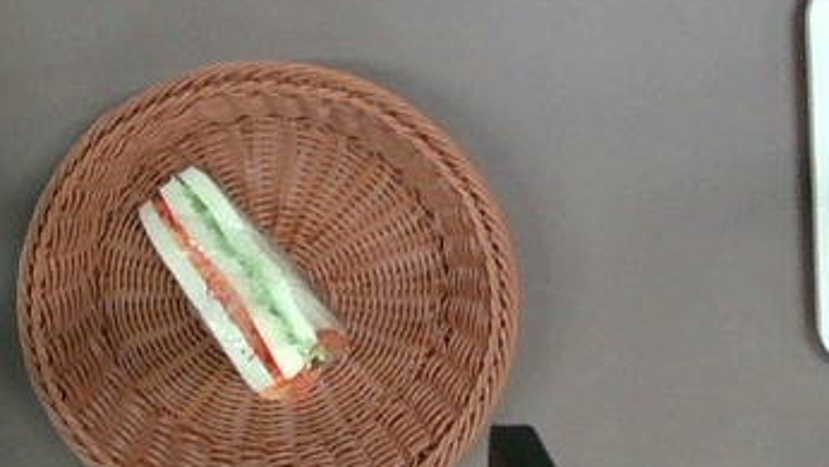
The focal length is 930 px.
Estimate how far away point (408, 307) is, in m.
0.584
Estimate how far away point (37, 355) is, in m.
0.543
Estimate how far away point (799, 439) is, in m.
0.616
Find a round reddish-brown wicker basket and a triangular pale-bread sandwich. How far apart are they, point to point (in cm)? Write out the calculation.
Round reddish-brown wicker basket: at (410, 451), depth ~ 56.8 cm
Triangular pale-bread sandwich: at (240, 286), depth ~ 50.0 cm
Offset across the image ~ 14.9 cm
Depth offset = 56.8 - 50.0 = 6.8 cm
Straight-line distance = sqrt(offset across the image**2 + depth offset**2) = sqrt(14.9**2 + 6.8**2) = 16.4 cm
